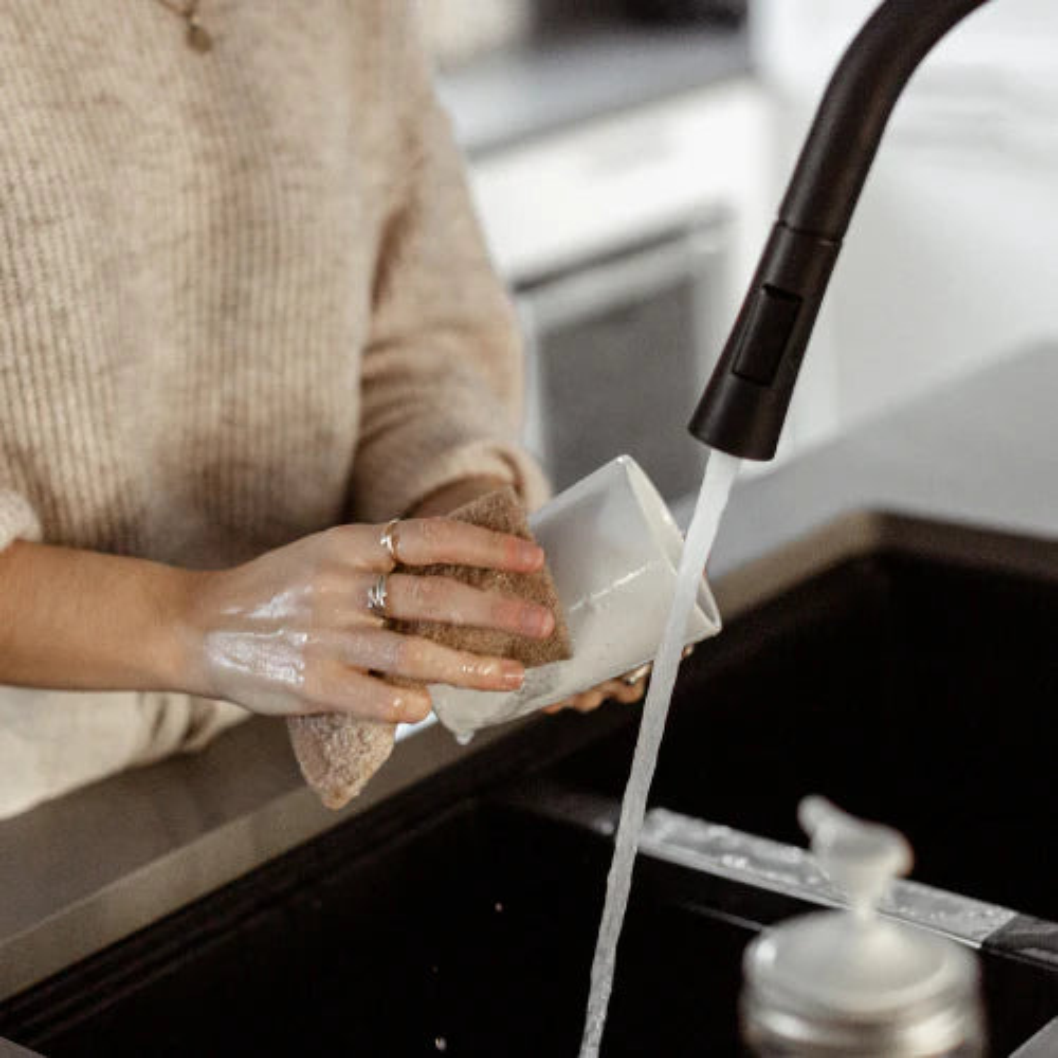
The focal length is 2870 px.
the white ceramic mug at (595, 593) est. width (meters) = 0.1
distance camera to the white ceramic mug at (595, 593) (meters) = 1.2
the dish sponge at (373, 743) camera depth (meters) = 1.3
